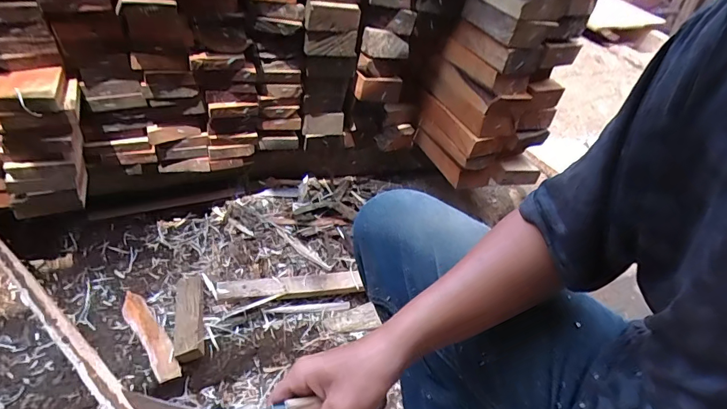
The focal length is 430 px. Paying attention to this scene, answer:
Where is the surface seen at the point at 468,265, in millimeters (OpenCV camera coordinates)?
(96, 55, 392)

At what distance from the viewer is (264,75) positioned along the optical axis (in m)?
1.064

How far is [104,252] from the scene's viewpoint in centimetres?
112.6

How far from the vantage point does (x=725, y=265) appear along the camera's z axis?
0.741 feet

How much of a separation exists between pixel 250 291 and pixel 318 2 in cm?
71.8

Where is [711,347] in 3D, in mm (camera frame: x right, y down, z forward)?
(198, 81, 245)

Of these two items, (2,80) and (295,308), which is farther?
(295,308)

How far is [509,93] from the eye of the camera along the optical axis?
3.643ft

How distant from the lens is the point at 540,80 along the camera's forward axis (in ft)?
3.805

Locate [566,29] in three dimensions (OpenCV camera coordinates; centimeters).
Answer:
(49.7, -42.8, 105.4)

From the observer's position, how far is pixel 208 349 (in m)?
0.992

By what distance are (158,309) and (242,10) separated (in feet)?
2.390

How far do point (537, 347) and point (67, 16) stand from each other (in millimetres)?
1029

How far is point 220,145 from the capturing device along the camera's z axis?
112.5cm

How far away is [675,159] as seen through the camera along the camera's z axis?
0.869ft

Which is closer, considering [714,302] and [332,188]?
[714,302]

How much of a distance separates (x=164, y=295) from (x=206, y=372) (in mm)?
236

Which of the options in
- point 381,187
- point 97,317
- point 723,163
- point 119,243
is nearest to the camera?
point 723,163

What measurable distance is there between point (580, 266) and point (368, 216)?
23.9 centimetres

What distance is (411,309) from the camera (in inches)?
14.86

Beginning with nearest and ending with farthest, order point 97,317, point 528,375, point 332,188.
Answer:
point 528,375
point 97,317
point 332,188

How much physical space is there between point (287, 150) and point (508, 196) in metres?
0.827

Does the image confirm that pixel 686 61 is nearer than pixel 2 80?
Yes
